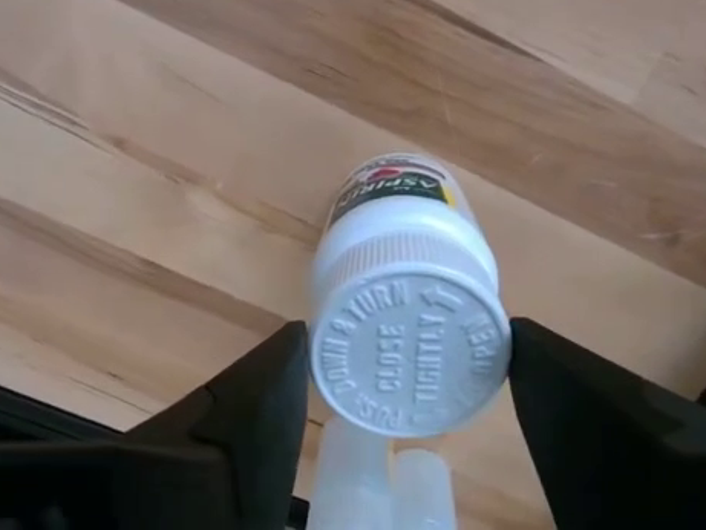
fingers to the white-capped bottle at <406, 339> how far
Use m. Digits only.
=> 0.010
